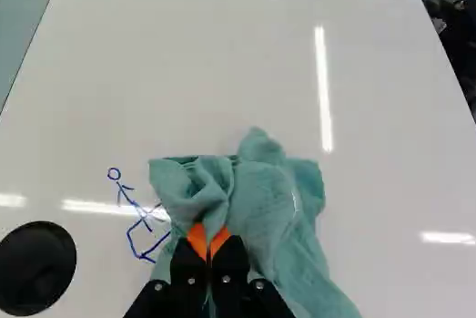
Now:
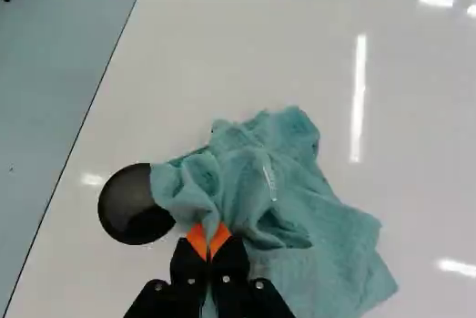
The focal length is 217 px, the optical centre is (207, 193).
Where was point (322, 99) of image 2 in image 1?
[221, 124]
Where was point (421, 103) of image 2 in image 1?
[324, 112]
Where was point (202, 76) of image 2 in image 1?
[96, 116]
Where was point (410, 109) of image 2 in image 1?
[313, 121]
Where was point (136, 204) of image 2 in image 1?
[26, 269]
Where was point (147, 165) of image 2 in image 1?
[38, 223]
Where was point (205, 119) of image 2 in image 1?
[99, 163]
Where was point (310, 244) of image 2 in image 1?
hidden
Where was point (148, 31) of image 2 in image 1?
[40, 73]
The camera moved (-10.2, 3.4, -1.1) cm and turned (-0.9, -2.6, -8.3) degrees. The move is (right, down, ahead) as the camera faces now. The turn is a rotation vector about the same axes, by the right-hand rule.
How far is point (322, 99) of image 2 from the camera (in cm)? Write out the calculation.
Match in image 1: (221, 124)
Lens distortion: small
With the camera's turn undone = (221, 124) rotated by (0.9, 2.6, 8.3) degrees = (241, 123)
Disparity in x = 241 - 322 = -81 px
Pixels from centre = 241 - 207 = 34 px
Depth = (focal length × move right - pixels from centre × move ahead) / disparity = (217 × (-10.2) - 34 × (-1.1)) / (-81) = (-2213.4 - (-37.4)) / (-81) = -2176 / (-81) = 26.9 cm
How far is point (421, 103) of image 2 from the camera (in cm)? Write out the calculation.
Match in image 1: (324, 112)
Lens distortion: too large to triangulate
Depth by eye ≈ 26.7 cm
